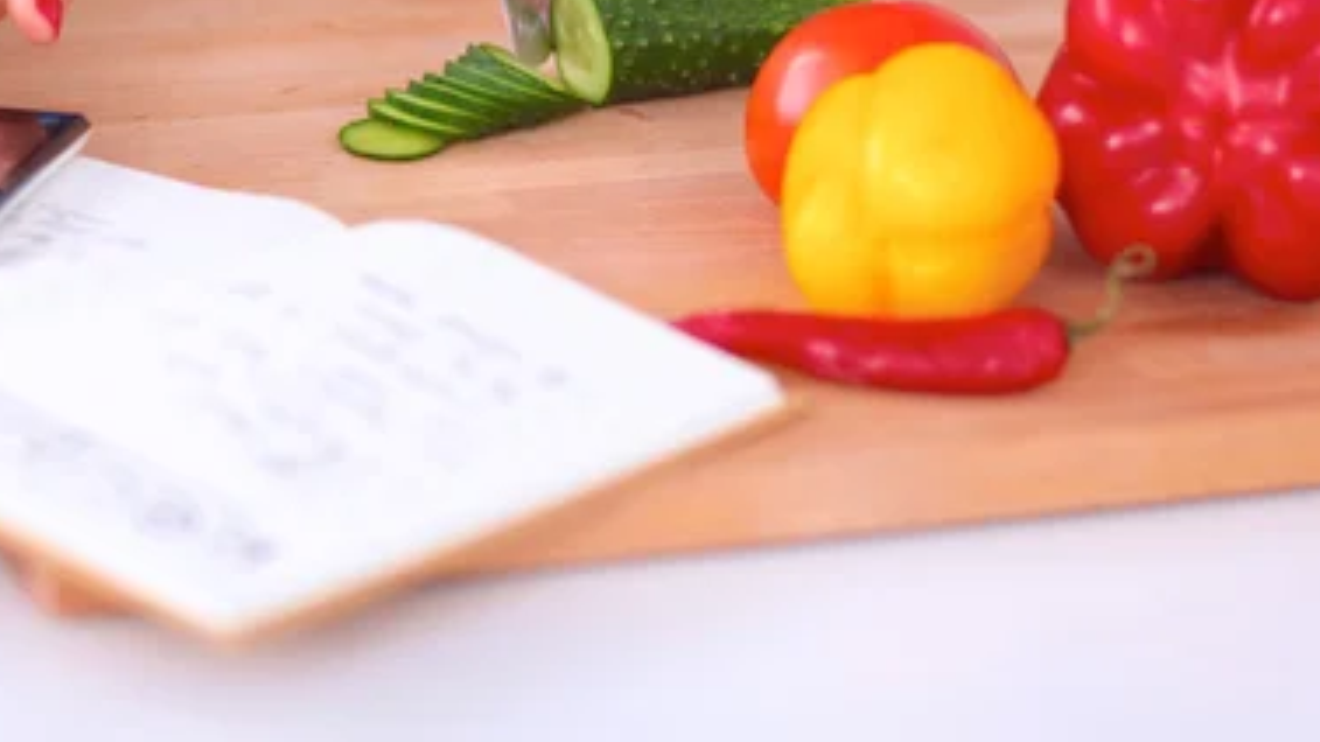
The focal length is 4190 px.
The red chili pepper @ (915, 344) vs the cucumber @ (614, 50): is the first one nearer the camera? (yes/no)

yes

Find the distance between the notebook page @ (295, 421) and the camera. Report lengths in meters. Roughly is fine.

Close to 0.75 meters.

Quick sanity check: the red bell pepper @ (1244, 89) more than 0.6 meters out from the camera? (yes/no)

yes

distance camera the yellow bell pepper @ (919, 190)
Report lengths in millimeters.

Estimated at 812 millimeters.

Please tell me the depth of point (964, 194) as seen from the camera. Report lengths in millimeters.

About 813 millimeters from the camera.

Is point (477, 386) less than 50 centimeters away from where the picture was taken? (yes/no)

no

